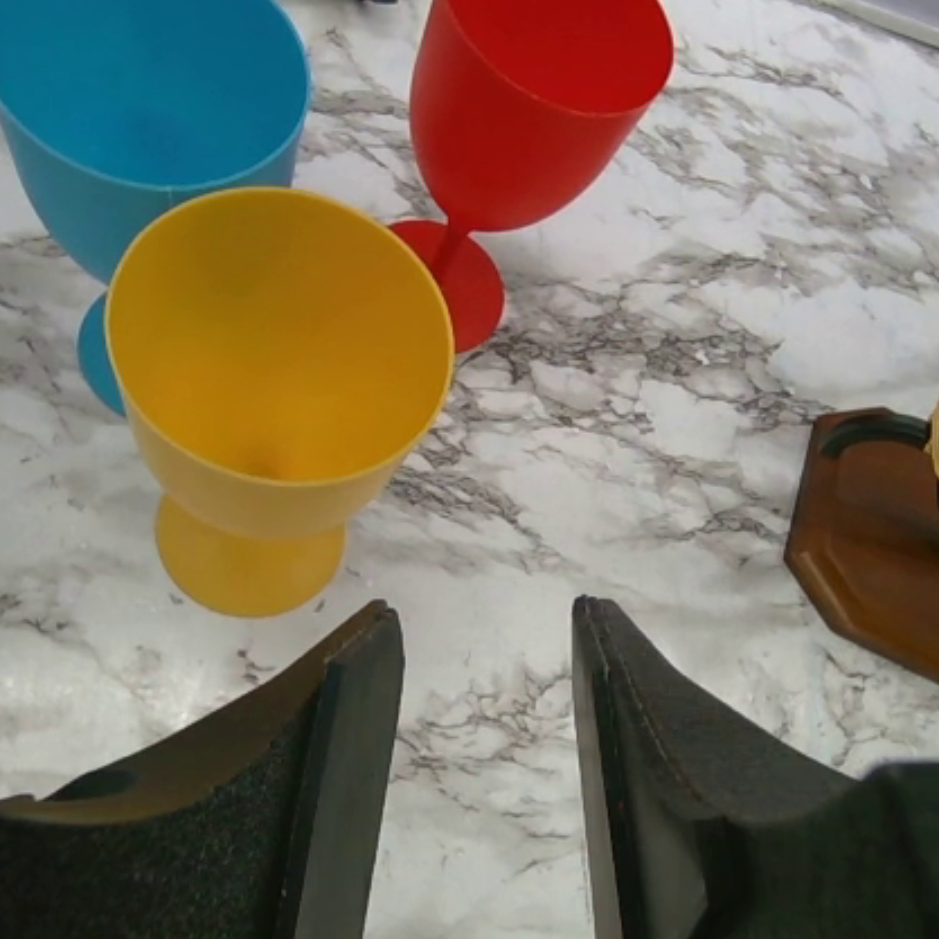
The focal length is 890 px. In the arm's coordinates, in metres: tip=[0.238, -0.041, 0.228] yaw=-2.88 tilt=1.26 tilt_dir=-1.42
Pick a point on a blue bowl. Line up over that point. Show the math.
Blue bowl: pixel (147, 77)
Spot straight below the gripper: (323, 750)
Gap right in the image ≈ -0.086 m
Gap up in the image ≈ 0.194 m
Image right, in the arm's axes = (cos(yaw), sin(yaw)) = (cos(-2.88), sin(-2.88)) = (-0.966, -0.259)
Image up, in the arm's axes = (-sin(yaw), cos(yaw)) = (0.259, -0.966)
Move = gap right × image right + gap up × image up = -0.086 × (-0.966, -0.259) + 0.194 × (0.259, -0.966) = (0.133, -0.165) m
New position = tip + move = (0.238, -0.041) + (0.133, -0.165) = (0.371, -0.206) m
Distance to move = √(0.133² + (-0.165)²) = 0.212 m
Lined up before the move (within 0.02 m)? 0.212 ≥ 0.02, so no
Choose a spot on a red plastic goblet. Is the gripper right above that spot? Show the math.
Red plastic goblet: pixel (548, 50)
Spot straight below the gripper: (323, 750)
Gap right in the image ≈ 0.048 m
Gap up in the image ≈ 0.240 m
Image right, in the arm's axes = (cos(yaw), sin(yaw)) = (cos(-2.88), sin(-2.88)) = (-0.966, -0.259)
Image up, in the arm's axes = (-sin(yaw), cos(yaw)) = (0.259, -0.966)
Move = gap right × image right + gap up × image up = 0.048 × (-0.966, -0.259) + 0.240 × (0.259, -0.966) = (0.016, -0.244) m
New position = tip + move = (0.238, -0.041) + (0.016, -0.244) = (0.254, -0.285) m
Distance to move = √(0.016² + (-0.244)²) = 0.245 m
Lined up (within 0.02 m)? 0.245 ≥ 0.02, so no
